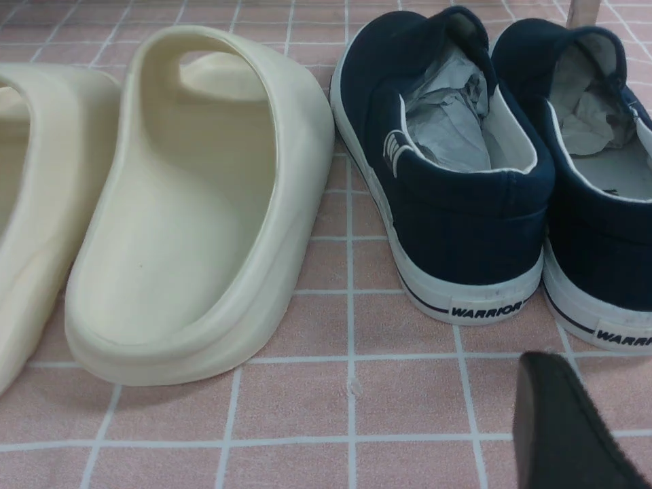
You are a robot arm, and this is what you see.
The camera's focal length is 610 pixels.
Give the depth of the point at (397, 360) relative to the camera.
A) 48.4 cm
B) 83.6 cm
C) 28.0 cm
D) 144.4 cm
C
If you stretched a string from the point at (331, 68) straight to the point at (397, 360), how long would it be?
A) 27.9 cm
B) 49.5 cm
A
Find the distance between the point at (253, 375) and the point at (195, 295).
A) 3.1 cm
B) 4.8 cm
B
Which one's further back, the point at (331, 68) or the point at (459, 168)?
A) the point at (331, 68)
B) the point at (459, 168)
A
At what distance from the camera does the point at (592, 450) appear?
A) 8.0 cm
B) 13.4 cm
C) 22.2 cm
A
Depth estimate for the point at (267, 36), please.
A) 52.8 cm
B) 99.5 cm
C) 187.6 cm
A
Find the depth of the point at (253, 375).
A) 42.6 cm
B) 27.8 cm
B
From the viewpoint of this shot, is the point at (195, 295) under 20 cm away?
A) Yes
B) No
B
